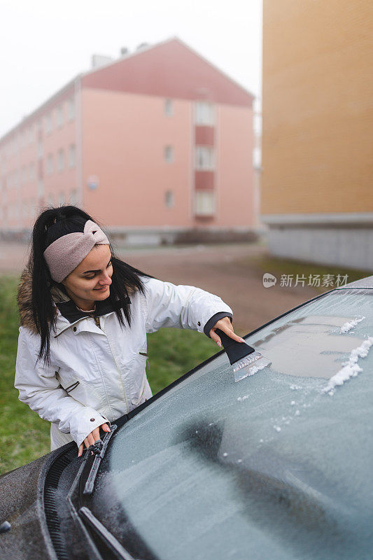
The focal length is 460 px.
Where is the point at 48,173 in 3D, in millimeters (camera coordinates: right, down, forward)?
(-1565, -1203, 5188)

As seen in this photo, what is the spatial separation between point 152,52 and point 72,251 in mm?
7377

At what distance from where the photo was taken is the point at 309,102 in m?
2.22

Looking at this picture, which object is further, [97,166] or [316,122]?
[97,166]

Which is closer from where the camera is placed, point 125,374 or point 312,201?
point 125,374

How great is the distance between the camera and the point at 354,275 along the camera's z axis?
2084 mm

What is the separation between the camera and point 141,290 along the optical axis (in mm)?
1210

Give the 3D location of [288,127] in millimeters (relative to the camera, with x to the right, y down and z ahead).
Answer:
(562, -841, 2514)

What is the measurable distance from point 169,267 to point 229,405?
2873 mm

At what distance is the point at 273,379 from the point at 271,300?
2.09 metres

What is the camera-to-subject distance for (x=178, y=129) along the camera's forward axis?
7.09m

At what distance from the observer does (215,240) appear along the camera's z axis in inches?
255

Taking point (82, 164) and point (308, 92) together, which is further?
point (82, 164)

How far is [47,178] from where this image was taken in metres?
5.16

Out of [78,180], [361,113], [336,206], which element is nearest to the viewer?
[361,113]

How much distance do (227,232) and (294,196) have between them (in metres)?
3.71

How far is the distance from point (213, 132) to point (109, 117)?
175 centimetres

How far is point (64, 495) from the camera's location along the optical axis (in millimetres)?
837

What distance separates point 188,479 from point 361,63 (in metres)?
1.79

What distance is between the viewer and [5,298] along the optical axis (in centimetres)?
471

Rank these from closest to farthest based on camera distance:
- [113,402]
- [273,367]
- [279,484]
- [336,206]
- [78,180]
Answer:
[279,484] < [273,367] < [113,402] < [336,206] < [78,180]

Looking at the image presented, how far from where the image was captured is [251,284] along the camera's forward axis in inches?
122

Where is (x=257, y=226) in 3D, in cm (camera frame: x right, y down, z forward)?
(63, -48, 406)
